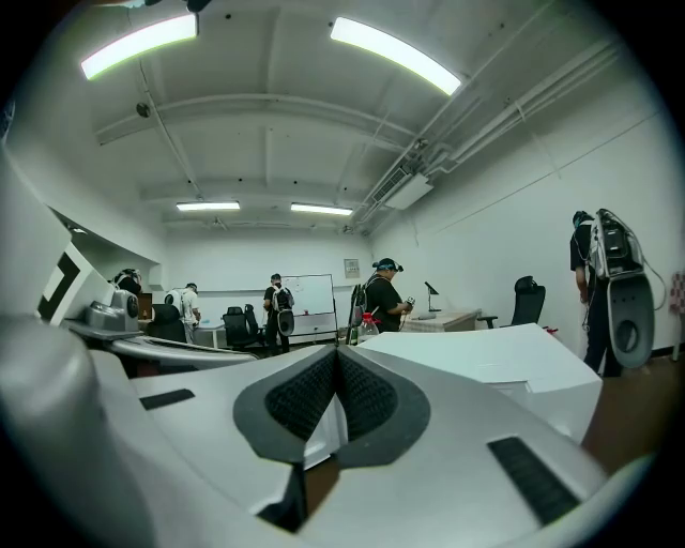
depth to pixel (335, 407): 0.29 m
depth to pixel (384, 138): 1.98 m
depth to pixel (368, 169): 2.74 m
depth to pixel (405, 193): 2.59 m
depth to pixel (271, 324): 2.66 m
